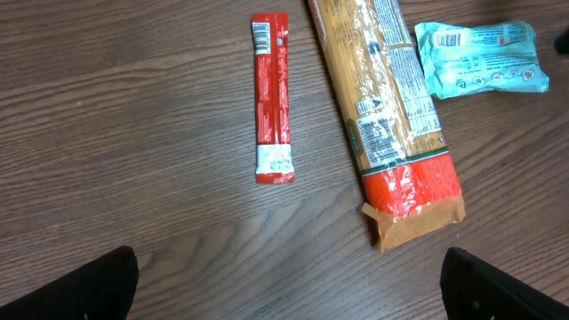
**Question:** Sideways and up-down adjustment to point the claw at the green packet seen at 478,59?
**Answer:** Go 0.18 metres right and 0.04 metres up.

**Question:** Along the gripper's axis, how far is the red packet seen at 276,170 ahead of the jaws?
**Answer:** 0.15 metres more.

**Question:** What advance is still needed to bring the fingertips level with the green packet seen at 478,59?
**Answer:** About 0.21 metres, forward only.

